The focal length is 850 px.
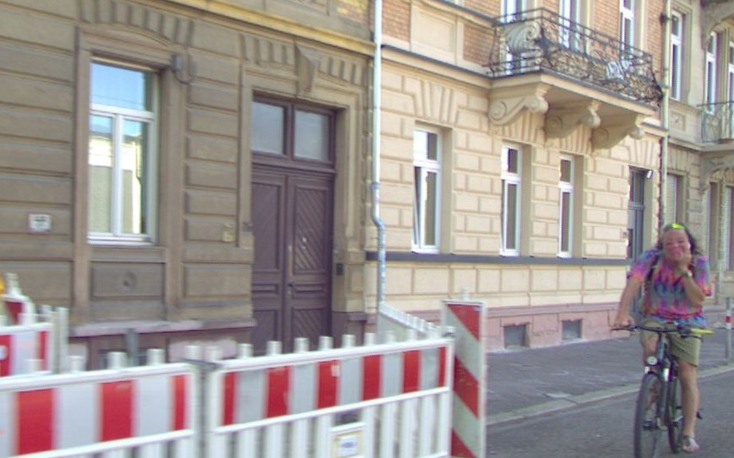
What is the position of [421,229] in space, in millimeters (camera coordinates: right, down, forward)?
(761, 9, 13097)

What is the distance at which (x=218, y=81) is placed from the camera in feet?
31.4

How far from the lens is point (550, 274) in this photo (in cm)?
1570

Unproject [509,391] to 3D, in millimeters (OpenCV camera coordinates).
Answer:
(1542, 1751, 9919)

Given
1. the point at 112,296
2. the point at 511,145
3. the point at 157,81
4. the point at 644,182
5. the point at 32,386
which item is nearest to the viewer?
the point at 32,386

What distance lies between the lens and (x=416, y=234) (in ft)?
42.7

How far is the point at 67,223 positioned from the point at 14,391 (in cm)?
166

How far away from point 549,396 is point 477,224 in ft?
14.6

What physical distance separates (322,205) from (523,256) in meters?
4.67

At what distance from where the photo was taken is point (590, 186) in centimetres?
1698

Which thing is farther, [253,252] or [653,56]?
[653,56]

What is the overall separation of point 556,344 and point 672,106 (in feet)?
23.4

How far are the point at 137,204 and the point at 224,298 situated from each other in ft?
4.70

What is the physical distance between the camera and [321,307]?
11.4 metres

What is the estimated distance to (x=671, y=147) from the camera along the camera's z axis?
64.7 ft

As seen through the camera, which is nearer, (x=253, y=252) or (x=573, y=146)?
(x=253, y=252)

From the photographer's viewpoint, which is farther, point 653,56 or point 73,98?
point 653,56

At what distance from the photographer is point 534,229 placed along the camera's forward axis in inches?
605

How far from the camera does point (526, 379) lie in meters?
10.8

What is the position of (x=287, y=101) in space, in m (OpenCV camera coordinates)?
(-1.02, -1.55, 10.82)

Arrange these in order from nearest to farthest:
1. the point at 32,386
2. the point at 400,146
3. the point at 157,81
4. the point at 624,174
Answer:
the point at 32,386 < the point at 157,81 < the point at 400,146 < the point at 624,174

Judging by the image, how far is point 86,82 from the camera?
8.61 meters

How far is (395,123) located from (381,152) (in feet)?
1.62
